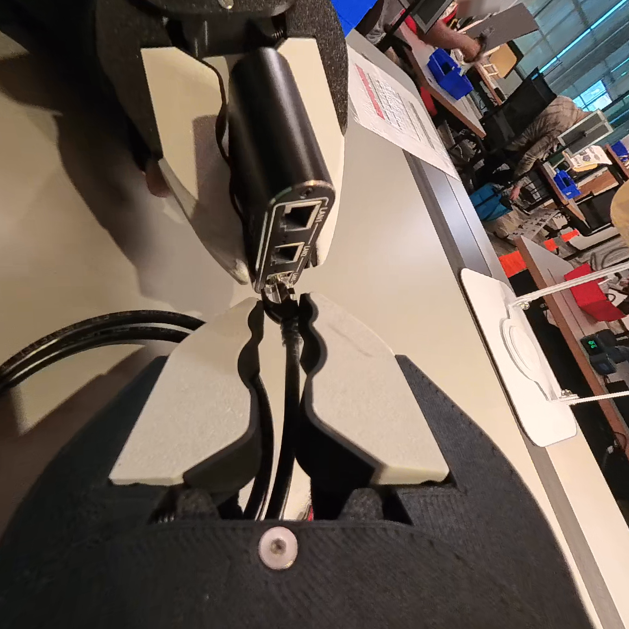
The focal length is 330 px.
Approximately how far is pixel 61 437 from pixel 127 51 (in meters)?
0.148

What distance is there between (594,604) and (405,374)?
0.401m

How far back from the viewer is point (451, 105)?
214.2 centimetres

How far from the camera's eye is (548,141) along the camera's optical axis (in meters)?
3.203

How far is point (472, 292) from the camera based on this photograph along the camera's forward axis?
44.4 centimetres

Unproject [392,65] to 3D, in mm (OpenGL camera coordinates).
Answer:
(154, 509, -701)

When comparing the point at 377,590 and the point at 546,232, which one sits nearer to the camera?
the point at 377,590

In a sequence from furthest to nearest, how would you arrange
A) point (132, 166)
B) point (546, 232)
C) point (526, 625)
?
point (546, 232)
point (132, 166)
point (526, 625)

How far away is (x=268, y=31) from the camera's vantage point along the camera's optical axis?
0.438ft

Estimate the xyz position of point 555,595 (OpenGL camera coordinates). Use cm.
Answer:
(3.5, -4.1, -5.1)

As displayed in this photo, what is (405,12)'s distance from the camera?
1.678m

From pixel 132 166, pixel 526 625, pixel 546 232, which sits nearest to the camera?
pixel 526 625

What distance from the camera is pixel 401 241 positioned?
1.257ft

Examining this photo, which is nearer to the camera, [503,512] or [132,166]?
[503,512]

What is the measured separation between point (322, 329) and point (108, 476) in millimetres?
68

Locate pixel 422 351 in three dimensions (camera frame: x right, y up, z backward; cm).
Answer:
(9.8, -3.4, -31.4)

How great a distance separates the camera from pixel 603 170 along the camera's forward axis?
547.9 centimetres

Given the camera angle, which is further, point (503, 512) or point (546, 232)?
point (546, 232)

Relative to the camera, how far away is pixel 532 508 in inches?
2.44

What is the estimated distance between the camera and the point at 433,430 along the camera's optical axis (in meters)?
0.075

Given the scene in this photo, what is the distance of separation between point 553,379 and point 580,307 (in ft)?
4.896

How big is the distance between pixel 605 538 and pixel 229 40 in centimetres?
56.3

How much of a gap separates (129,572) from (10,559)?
0.072 feet
